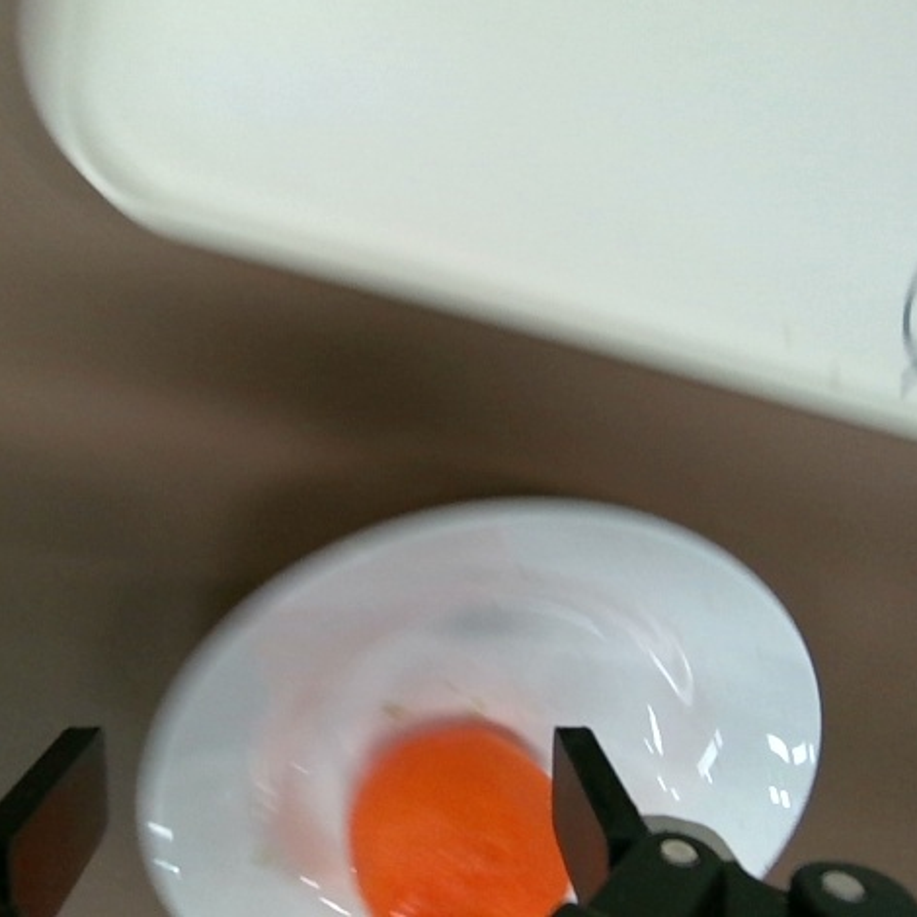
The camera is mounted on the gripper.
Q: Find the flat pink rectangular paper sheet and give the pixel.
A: Not visible.
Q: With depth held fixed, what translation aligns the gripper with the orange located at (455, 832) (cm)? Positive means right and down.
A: [3.4, 5.8]
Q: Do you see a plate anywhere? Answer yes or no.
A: Yes.
